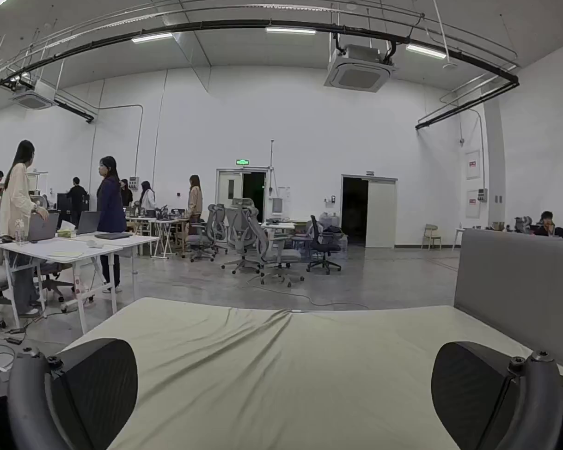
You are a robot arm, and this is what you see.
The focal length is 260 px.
Query: Quick one: depth of the spot at (394, 66)? Answer in a sentence.
Result: The spot at (394, 66) has a depth from the camera of 3.33 metres.
Query: Quick one: depth of the spot at (357, 136)? Answer in a sentence.
Result: The spot at (357, 136) has a depth from the camera of 6.95 metres.
Query: Quick one: depth of the spot at (225, 295)? Answer in a sentence.
Result: The spot at (225, 295) has a depth from the camera of 3.15 metres.
Query: Quick one: depth of the spot at (258, 339)? Answer in a sentence.
Result: The spot at (258, 339) has a depth from the camera of 1.10 metres.
Query: Quick one: depth of the spot at (146, 76)? Answer in a sentence.
Result: The spot at (146, 76) has a depth from the camera of 6.84 metres.
Query: Quick one: depth of the spot at (216, 129)? Answer in a sentence.
Result: The spot at (216, 129) has a depth from the camera of 6.99 metres.
